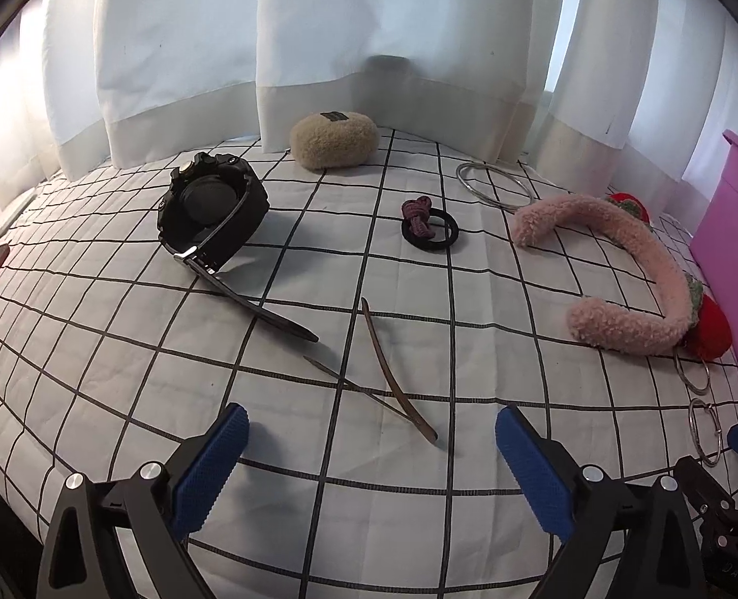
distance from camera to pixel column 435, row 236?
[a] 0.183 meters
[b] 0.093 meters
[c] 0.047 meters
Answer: [a]
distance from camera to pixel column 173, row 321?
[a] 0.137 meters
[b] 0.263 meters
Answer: [a]
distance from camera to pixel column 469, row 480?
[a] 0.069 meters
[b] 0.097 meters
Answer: [b]
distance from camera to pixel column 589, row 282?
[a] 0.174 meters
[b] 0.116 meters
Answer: [a]
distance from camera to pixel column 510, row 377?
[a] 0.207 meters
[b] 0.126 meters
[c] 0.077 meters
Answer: [b]
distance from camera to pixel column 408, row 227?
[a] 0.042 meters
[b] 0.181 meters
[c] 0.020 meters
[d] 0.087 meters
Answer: [b]
